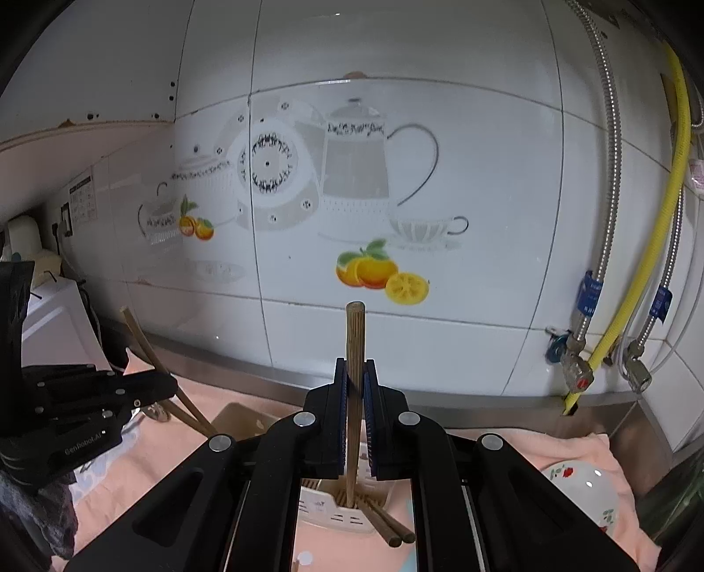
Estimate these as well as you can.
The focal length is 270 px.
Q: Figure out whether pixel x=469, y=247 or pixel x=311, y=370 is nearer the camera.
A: That's pixel x=469, y=247.
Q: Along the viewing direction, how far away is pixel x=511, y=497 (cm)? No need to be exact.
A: About 4 centimetres from the camera.
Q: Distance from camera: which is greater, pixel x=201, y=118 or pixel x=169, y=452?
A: Pixel x=169, y=452 is further away.
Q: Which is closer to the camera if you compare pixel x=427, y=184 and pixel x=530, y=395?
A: Pixel x=427, y=184.
